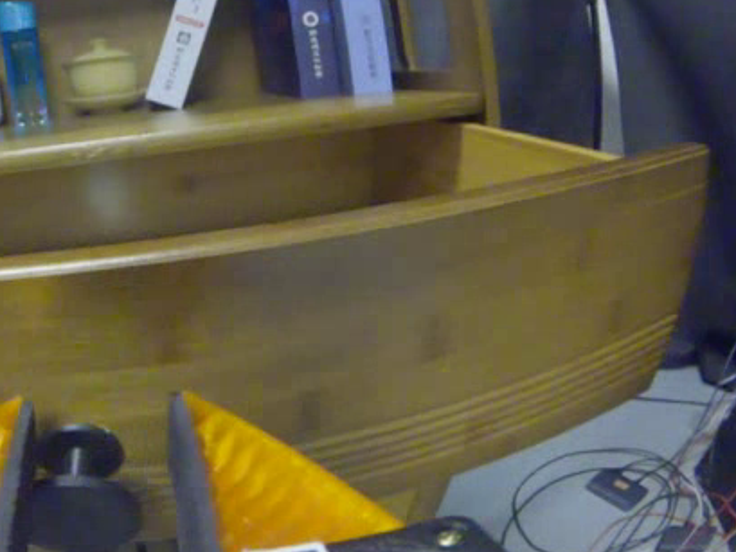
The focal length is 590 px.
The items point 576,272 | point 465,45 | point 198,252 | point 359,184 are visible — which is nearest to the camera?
point 198,252

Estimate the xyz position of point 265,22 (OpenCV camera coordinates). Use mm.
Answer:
(-85, -281, 523)

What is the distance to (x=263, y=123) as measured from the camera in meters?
0.33

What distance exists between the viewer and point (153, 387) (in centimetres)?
15.8

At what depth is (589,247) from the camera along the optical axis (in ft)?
0.70

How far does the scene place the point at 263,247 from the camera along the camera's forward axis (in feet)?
0.51

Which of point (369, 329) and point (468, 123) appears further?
point (468, 123)

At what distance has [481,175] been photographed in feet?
1.18

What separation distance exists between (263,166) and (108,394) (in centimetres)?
30.6

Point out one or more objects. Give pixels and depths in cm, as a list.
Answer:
- wooden countertop [198,124]: 33.0 cm
- wooden drawer [128,328]: 14.8 cm
- small lidded jar [103,74]: 48.0 cm

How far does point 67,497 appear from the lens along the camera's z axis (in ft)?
0.42

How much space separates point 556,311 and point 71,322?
6.67 inches

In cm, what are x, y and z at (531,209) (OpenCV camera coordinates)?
(5.6, -2.2, 19.3)

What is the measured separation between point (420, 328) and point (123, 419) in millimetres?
96

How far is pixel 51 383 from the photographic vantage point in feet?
0.48

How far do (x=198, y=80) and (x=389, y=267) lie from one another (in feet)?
1.75

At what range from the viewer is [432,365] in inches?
7.85

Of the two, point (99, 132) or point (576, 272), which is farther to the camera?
point (99, 132)
